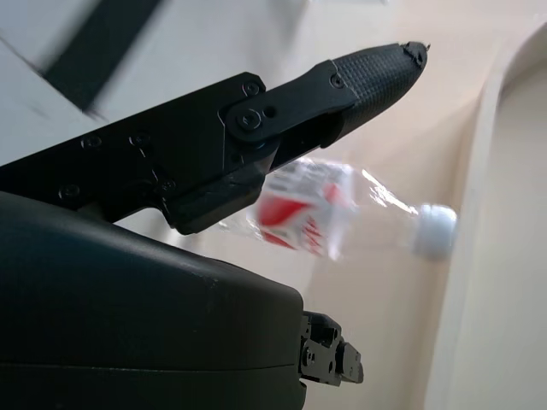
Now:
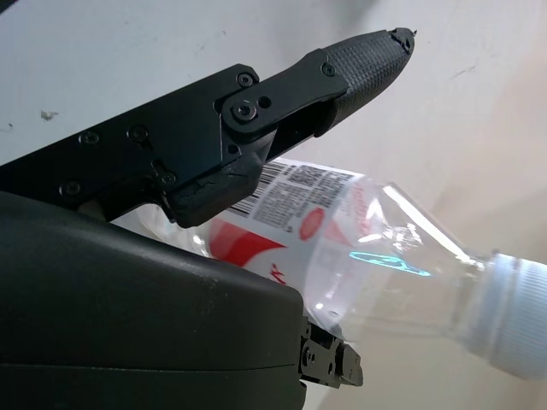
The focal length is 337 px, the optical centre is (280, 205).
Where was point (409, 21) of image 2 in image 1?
[323, 22]
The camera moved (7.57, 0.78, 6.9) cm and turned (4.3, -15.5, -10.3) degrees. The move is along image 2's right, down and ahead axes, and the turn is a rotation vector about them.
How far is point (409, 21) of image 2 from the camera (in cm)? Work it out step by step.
Match in image 1: (323, 22)
Lens distortion: small
Corrected for the turn = (323, 22) rotated by (-4.3, 15.5, 10.3) degrees = (450, 59)
Shift in x = 450 - 409 = 41 px
Pixels from centre = 450 - 280 = 170 px
Depth = (focal length * move right - pixels from centre * move ahead) / shift = (337 * 7.57 - 170 * 6.9) / 41 = (2551.09 - 1173) / 41 = 1378.09 / 41 = 33.6 cm
